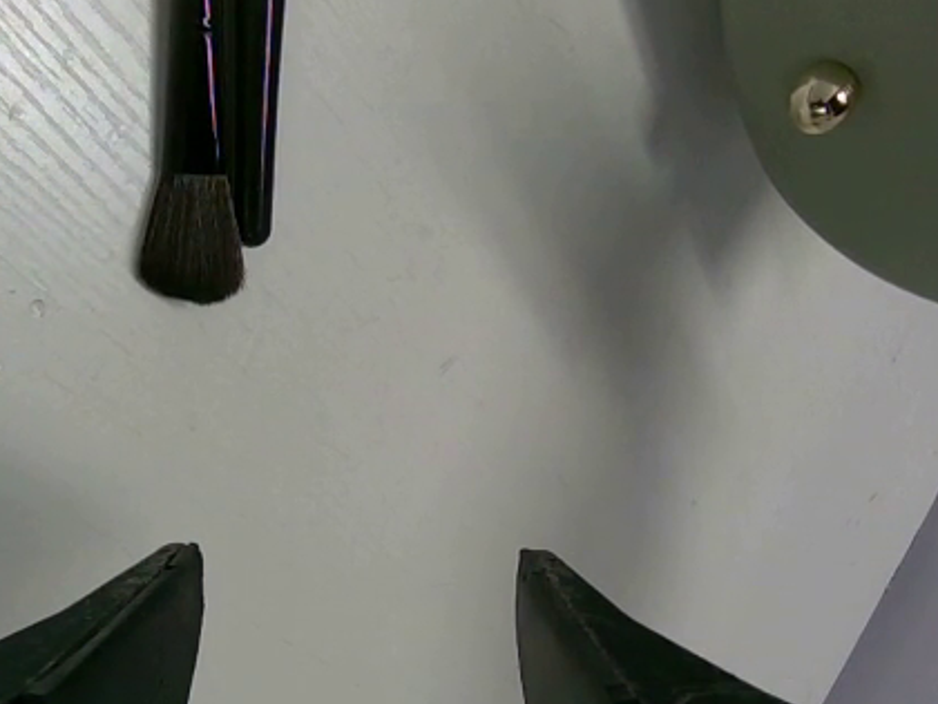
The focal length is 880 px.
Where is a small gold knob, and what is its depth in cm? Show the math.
Location: (822, 101)
Edges: (802, 77), (844, 120)
Size in the image = √((844 - 802)² + (120 - 77)²) = 60 px
Real size ≈ 2.1 cm
Depth = focal length × real size / size in the image = 880 × 2.1 / 60 = 30.8 cm
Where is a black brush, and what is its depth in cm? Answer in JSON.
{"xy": [193, 260], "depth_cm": 21.9}
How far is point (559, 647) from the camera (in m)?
0.108
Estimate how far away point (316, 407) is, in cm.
27.3
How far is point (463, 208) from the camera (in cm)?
28.5
